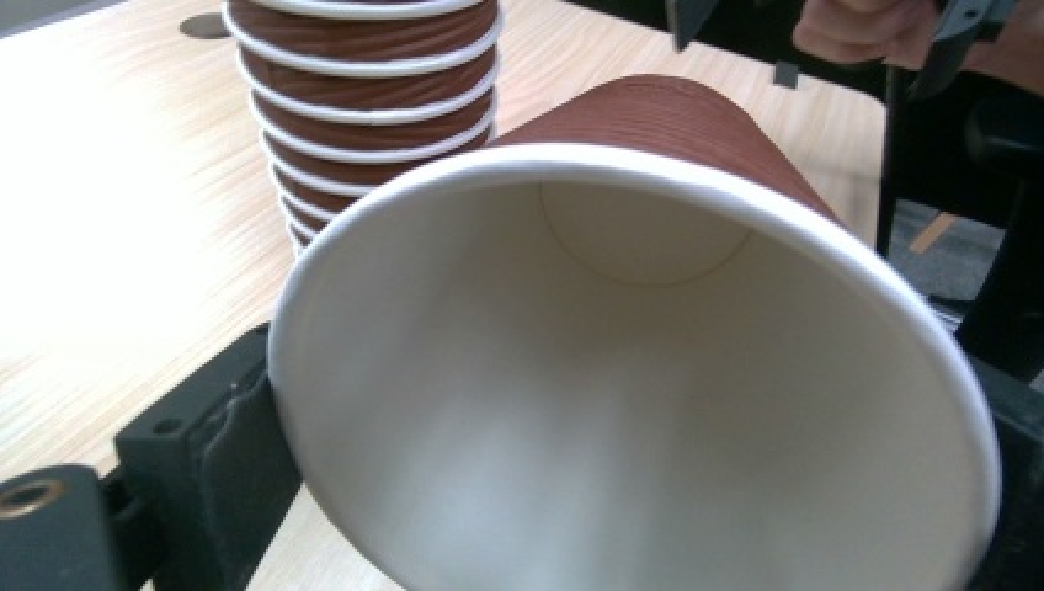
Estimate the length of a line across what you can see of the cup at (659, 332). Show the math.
True span ≈ 6.6 cm
Edge pixels: (272, 332), (944, 332)
Span in the image = 944 - 272 = 672 px
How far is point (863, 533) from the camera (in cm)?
6.3
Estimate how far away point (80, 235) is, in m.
0.266
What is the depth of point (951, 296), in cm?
125.7
